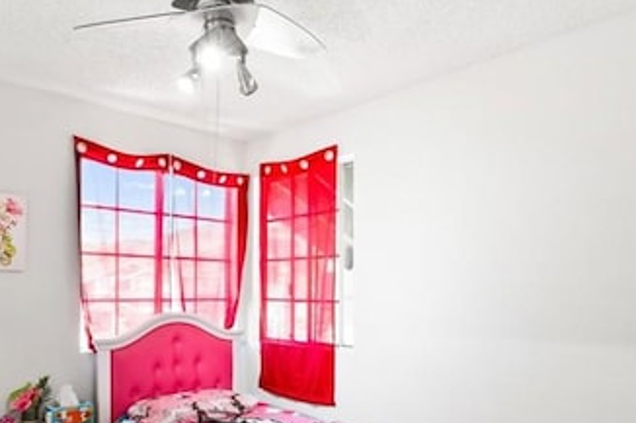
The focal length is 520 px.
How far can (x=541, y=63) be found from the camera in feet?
9.41

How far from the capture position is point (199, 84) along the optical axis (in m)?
3.20

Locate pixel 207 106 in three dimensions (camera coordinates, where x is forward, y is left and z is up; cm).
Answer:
(356, 76, 69)

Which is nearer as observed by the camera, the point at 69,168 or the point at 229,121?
the point at 69,168

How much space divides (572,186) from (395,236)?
3.18 ft

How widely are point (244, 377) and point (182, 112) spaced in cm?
197

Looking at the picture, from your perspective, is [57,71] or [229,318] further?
[229,318]

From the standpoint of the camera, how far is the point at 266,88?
3250 mm

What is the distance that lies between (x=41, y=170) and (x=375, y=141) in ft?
6.73

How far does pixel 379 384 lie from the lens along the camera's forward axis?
3.23 metres

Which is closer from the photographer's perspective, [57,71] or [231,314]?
[57,71]

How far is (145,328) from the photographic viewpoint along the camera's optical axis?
10.5 feet

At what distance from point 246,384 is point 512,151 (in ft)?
7.82

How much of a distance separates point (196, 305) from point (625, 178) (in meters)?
2.58

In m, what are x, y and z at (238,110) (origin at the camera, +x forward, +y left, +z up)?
(3.61, 0.56, 0.66)

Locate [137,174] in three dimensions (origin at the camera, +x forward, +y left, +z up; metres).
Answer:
(3.44, 1.23, 0.24)

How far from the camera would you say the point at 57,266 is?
2962mm

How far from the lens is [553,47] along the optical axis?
2.84 metres

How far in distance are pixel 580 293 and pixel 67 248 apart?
276cm

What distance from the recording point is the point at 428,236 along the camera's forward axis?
10.4 ft

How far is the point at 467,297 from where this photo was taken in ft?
9.64
